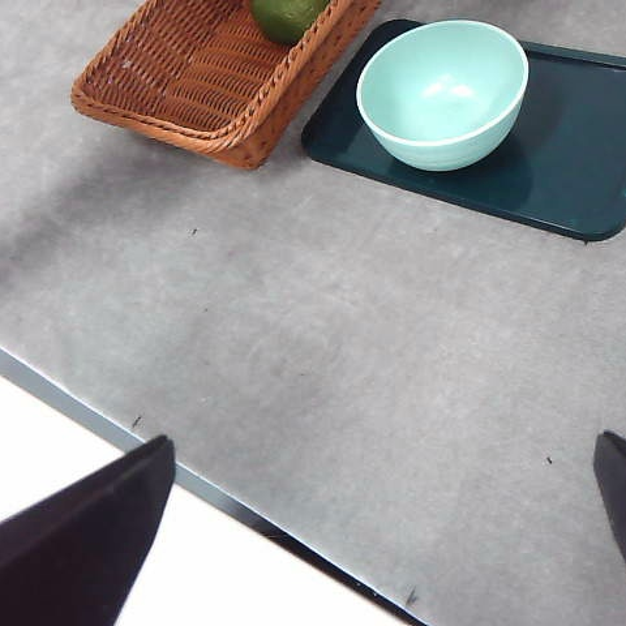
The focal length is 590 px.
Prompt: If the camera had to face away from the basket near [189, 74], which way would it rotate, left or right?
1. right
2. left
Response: 1

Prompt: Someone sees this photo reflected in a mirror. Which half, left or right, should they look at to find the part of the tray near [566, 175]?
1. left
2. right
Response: 1

